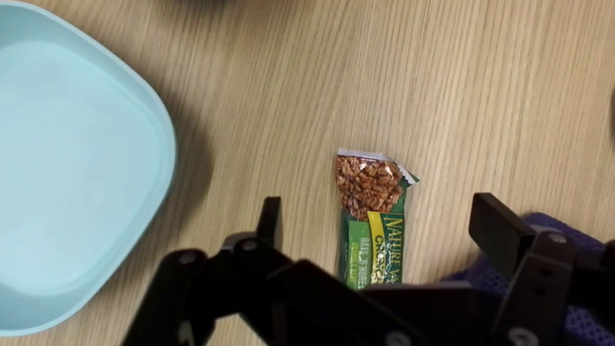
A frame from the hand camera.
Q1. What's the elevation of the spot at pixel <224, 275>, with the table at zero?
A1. approximately 0.141 m

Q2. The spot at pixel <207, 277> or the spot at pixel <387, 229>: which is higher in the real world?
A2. the spot at pixel <207, 277>

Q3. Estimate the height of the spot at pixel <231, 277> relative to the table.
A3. approximately 0.142 m

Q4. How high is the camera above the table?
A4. approximately 0.248 m

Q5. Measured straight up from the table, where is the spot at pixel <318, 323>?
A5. approximately 0.167 m

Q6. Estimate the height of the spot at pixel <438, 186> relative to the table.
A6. approximately 0.000 m

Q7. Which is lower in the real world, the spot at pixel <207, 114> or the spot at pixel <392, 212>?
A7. the spot at pixel <207, 114>

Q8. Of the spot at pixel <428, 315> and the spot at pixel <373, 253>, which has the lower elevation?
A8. the spot at pixel <373, 253>

